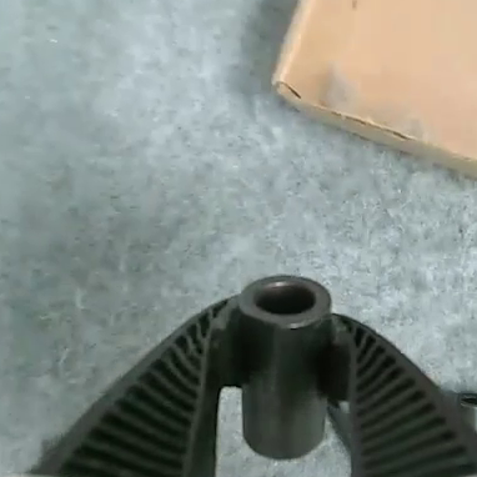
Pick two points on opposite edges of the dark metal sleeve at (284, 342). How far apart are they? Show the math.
True span ≈ 4.0 cm
Edges: (284, 276), (284, 458)
Span in pixels = 458 - 276 = 182 px
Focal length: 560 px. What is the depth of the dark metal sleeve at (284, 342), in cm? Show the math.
Distance = focal length · true span / span in pixels = 560 · 4.0 / 182 = 12.3 cm
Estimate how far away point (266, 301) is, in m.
0.125
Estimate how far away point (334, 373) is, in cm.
11.8
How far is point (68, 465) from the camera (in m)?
0.078
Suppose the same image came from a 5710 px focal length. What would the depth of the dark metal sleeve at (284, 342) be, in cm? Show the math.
Distance = focal length · true span / span in pixels = 5710 · 4.0 / 182 = 125.5 cm
